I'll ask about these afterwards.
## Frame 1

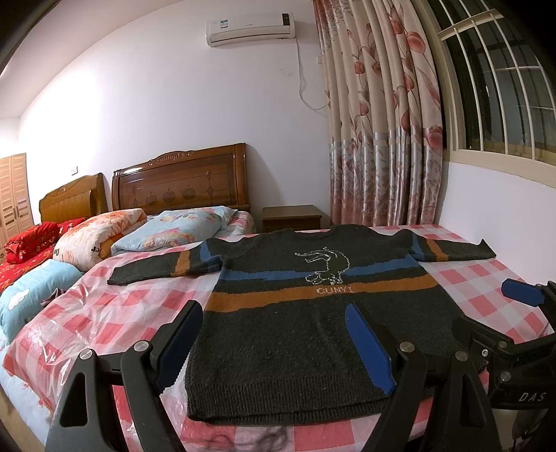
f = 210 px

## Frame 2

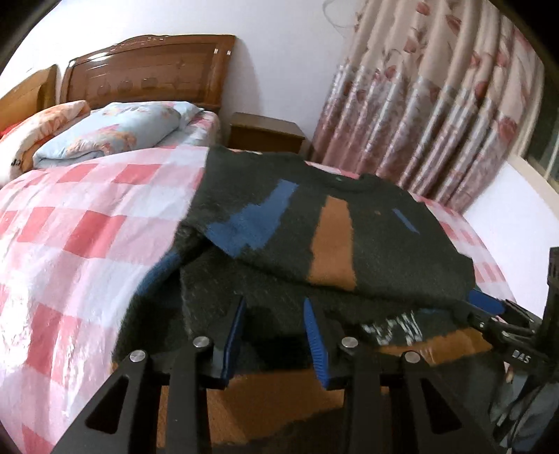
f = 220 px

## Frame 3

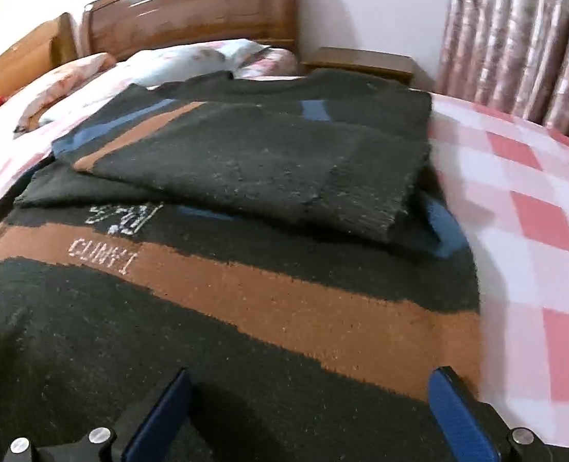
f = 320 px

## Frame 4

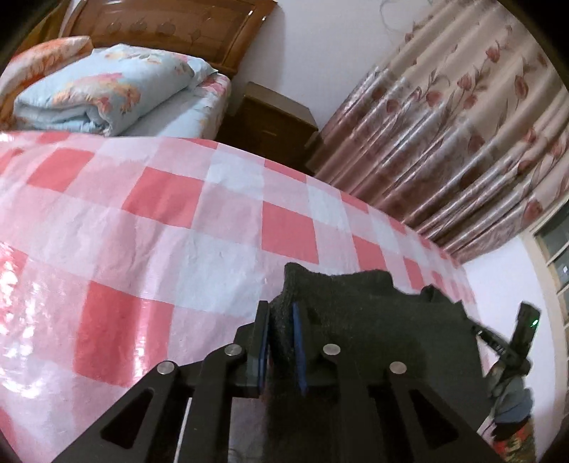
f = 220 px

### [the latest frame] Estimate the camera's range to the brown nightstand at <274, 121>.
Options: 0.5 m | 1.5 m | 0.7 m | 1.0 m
1.0 m

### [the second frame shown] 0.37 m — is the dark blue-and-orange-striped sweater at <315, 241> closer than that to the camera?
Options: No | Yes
Yes

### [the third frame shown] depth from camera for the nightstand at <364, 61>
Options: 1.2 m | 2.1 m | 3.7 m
1.2 m

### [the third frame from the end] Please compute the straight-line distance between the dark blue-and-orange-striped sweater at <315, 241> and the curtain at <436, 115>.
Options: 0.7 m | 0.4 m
0.7 m

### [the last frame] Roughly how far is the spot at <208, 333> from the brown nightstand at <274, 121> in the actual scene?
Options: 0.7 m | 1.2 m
1.2 m

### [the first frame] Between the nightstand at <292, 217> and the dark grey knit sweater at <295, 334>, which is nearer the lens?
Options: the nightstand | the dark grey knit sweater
the dark grey knit sweater

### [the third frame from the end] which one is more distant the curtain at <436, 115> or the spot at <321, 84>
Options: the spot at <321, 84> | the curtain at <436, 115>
the spot at <321, 84>

